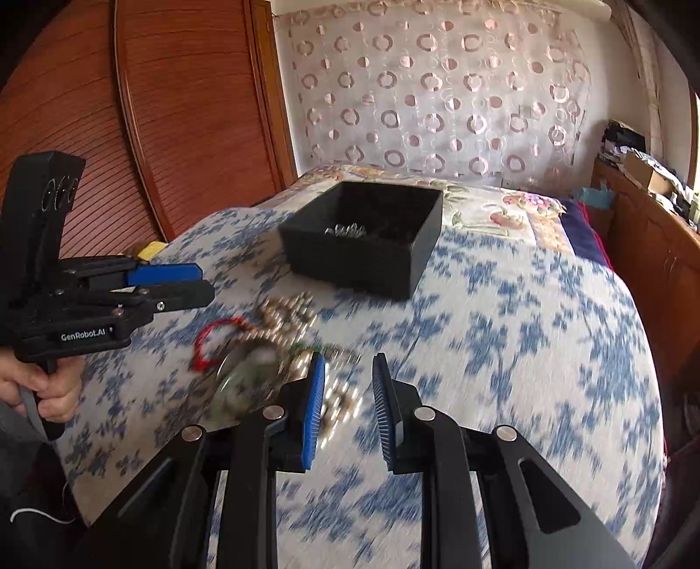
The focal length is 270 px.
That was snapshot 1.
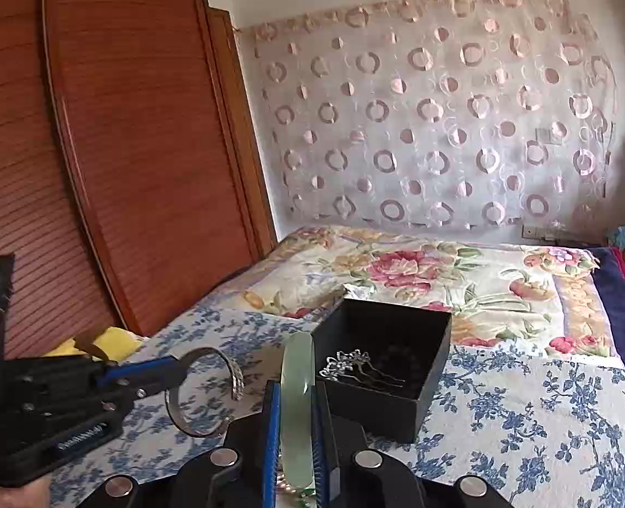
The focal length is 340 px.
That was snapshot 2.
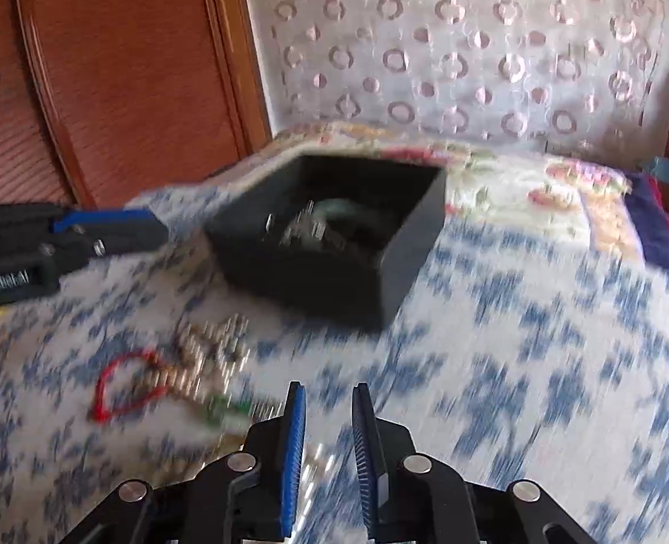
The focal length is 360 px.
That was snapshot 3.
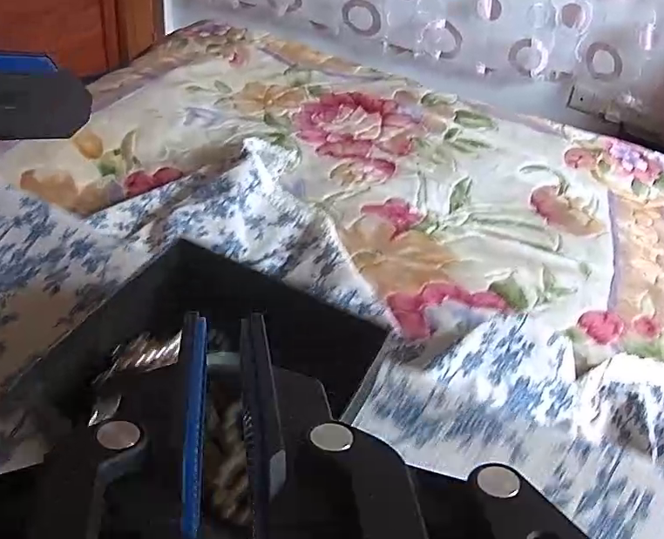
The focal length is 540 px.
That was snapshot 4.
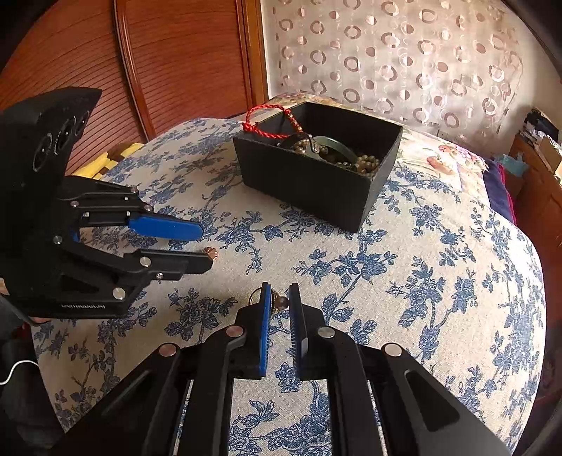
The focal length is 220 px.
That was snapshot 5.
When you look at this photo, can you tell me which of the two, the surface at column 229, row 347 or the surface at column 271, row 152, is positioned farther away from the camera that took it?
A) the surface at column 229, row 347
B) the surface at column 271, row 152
B
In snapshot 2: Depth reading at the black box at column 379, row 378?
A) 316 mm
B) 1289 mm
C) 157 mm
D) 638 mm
A
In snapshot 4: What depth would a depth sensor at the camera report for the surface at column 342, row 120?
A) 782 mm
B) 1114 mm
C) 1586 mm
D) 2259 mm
B
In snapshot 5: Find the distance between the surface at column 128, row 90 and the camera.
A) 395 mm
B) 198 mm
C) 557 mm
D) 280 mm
C
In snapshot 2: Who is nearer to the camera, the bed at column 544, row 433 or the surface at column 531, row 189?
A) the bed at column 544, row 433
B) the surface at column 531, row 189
A
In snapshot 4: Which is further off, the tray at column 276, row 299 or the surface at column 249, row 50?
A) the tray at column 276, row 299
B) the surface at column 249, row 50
B
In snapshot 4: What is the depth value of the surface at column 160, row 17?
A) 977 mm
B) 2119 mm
B
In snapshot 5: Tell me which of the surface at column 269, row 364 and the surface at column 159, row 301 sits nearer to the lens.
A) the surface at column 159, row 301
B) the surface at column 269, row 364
B
